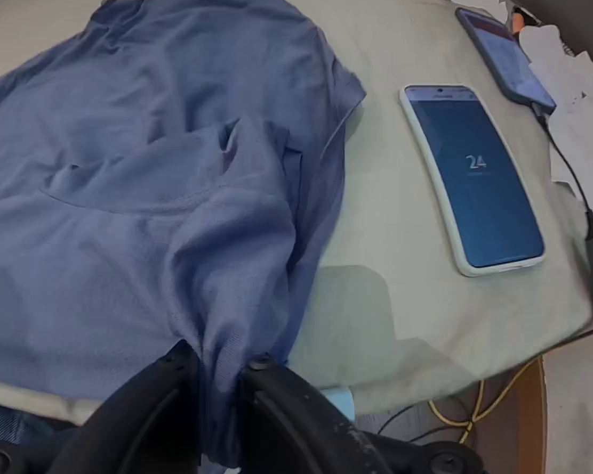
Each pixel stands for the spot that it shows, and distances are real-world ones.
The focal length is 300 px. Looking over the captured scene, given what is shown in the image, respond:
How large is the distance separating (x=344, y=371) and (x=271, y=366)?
0.075 metres

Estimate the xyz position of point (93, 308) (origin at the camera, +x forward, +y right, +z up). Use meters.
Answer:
(0.147, -0.116, -0.045)

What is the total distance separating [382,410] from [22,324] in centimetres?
22.5

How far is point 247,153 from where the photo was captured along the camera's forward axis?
16.4 cm

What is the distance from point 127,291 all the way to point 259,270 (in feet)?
0.272

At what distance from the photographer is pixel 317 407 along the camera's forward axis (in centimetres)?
6.9

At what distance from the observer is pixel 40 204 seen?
166 mm

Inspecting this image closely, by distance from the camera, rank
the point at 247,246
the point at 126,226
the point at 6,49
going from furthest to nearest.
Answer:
1. the point at 6,49
2. the point at 126,226
3. the point at 247,246

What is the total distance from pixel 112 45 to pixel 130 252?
0.824ft

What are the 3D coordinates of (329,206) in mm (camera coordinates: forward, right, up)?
(174, 19, 17)

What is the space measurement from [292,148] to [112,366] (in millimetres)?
167

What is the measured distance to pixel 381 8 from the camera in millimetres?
273

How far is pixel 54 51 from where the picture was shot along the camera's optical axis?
0.232 meters

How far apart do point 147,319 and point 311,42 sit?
24.2 centimetres

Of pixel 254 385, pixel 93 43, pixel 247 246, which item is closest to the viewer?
pixel 254 385

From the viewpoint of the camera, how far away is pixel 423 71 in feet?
0.754

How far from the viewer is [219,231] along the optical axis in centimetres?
13.3

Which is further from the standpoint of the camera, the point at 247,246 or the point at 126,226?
the point at 126,226

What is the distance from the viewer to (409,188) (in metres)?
0.185

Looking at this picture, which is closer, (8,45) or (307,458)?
(307,458)

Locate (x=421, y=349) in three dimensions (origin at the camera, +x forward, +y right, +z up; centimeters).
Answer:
(15.1, 6.9, -6.0)

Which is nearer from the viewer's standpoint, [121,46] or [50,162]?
[50,162]

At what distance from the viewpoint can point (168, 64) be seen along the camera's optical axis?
0.691ft
